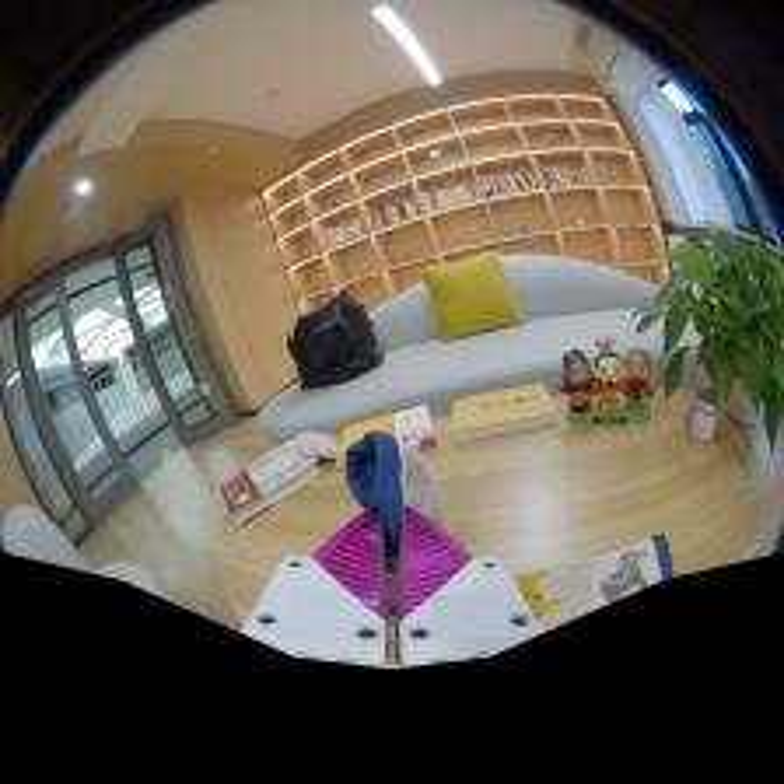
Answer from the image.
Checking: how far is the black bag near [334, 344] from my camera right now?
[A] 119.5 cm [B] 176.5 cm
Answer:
A
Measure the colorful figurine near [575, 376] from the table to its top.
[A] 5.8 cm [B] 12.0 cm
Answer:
B
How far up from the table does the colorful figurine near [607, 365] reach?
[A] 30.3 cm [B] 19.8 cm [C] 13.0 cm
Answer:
C
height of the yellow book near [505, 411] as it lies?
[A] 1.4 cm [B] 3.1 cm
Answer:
B
